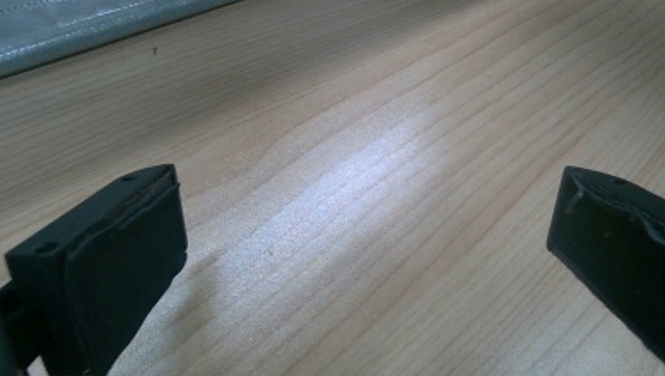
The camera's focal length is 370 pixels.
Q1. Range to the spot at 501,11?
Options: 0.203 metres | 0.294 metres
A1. 0.203 metres

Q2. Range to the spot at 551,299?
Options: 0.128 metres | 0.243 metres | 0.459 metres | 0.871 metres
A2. 0.128 metres

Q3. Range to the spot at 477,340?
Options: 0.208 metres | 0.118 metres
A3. 0.118 metres

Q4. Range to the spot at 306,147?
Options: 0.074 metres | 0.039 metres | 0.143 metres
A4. 0.143 metres

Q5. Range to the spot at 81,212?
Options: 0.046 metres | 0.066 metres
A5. 0.066 metres

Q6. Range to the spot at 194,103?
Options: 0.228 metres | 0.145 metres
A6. 0.145 metres

